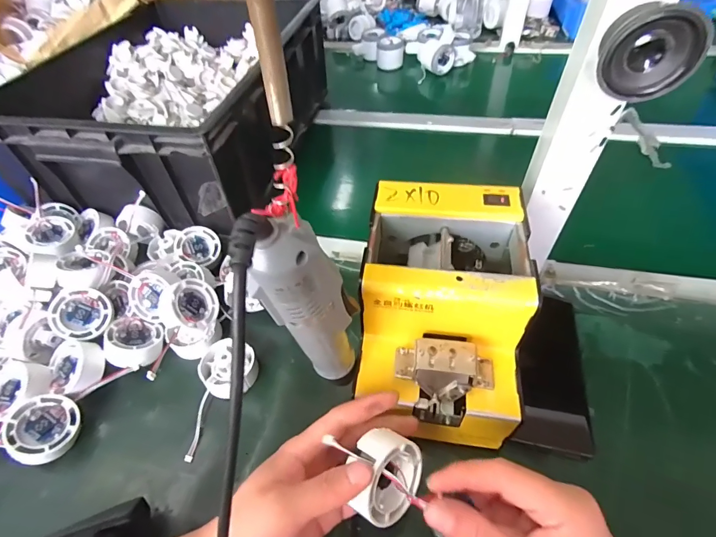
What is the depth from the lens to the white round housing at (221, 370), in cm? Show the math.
Edge pixels: (228, 337), (227, 399)
True size across the line of sight ≈ 6.2 cm
Size in pixels = √((228 − 227)² + (399 − 337)²) = 62 px
Focal length ≈ 380 px
Distance = focal length × true size ÷ size in pixels = 380 × 6.2 ÷ 62 = 38.0 cm
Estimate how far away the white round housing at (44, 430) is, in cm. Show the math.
Edge pixels: (0, 428), (80, 428)
True size across the line of sight ≈ 7.4 cm
Size in pixels = 80 − 0 = 80 px
Distance = focal length × true size ÷ size in pixels = 380 × 7.4 ÷ 80 = 35.1 cm
